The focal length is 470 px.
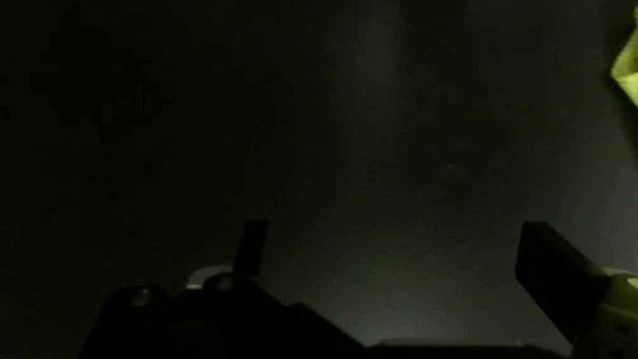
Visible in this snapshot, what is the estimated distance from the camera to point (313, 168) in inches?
12.03

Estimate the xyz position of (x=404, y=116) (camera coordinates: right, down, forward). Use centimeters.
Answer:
(5.2, -3.8, 28.3)

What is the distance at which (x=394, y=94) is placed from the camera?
0.284 meters

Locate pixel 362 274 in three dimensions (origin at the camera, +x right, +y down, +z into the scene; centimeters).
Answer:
(2.8, 6.1, 30.1)

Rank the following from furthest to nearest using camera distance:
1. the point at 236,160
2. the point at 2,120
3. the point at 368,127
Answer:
the point at 2,120 > the point at 236,160 > the point at 368,127

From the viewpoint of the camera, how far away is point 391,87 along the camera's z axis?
28.4 cm

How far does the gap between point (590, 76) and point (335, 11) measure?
0.488 ft

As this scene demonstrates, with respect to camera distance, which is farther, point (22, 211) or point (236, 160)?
point (22, 211)

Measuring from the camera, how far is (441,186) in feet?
0.923

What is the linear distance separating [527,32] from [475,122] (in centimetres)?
5.5

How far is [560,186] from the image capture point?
26.2 centimetres

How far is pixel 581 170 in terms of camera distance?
10.14 inches

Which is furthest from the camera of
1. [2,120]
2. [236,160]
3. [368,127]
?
[2,120]

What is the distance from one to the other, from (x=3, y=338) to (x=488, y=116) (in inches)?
17.14

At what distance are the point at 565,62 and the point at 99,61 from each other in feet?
1.033

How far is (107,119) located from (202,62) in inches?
3.65

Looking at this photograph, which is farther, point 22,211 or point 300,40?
point 22,211

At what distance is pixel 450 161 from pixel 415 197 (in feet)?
0.097

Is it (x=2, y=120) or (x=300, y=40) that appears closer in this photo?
(x=300, y=40)

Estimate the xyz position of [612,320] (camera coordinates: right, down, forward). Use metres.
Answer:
(0.059, 0.028, 0.095)

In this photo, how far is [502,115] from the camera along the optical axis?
26.7 cm

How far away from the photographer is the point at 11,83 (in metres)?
0.376

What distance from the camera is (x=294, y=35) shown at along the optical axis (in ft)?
0.990
